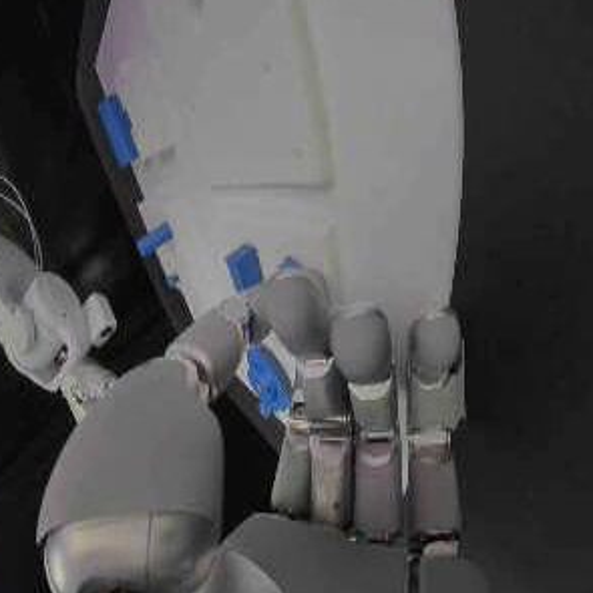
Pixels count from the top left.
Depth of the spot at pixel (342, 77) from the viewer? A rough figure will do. About 9 centimetres from the camera.
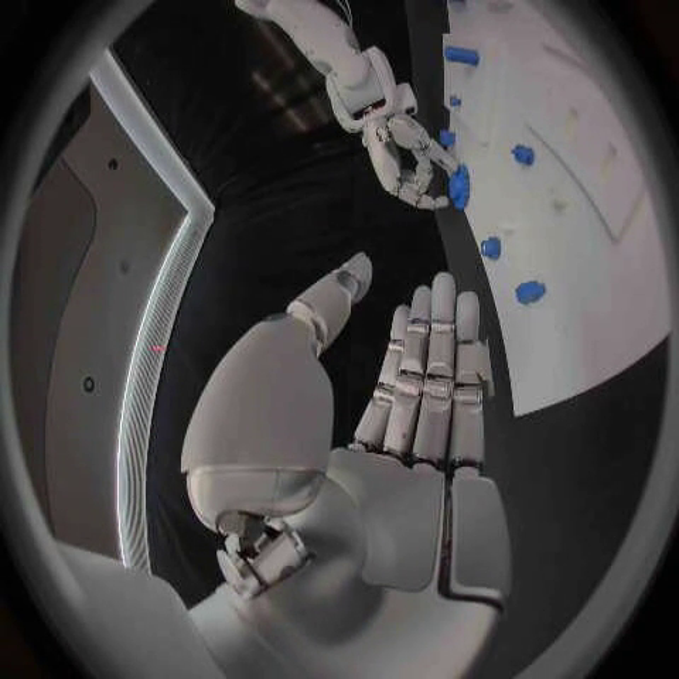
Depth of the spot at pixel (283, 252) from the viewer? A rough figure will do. About 114 centimetres from the camera.
